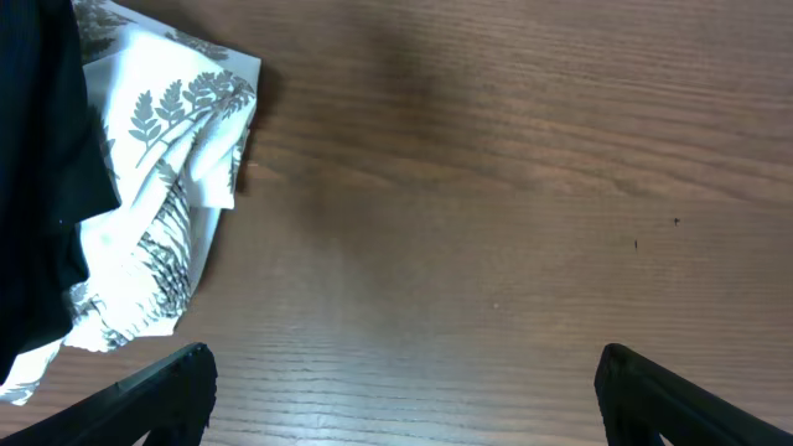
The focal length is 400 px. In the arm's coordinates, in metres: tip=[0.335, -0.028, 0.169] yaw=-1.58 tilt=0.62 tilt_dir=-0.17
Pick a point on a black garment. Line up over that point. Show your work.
Black garment: at (56, 187)
Spot straight below the gripper: (367, 314)
Error right in the picture ~ -0.131 m
Error up in the picture ~ 0.057 m
Picture right, in the arm's axes = (cos(yaw), sin(yaw)) = (cos(-1.58), sin(-1.58)) = (-0.009, -1.000)
Picture up, in the arm's axes = (-sin(yaw), cos(yaw)) = (1.000, -0.009)
Move = error right * picture right + error up * picture up = -0.131 * (-0.009, -1.000) + 0.057 * (1.000, -0.009) = (0.058, 0.130) m
Target = tip + move = (0.335, -0.028) + (0.058, 0.130) = (0.393, 0.102) m
Length of the move = sqrt(0.058**2 + 0.130**2) = 0.142 m
Lined up to begin with (within 0.02 m)? 0.142 >= 0.02, so no
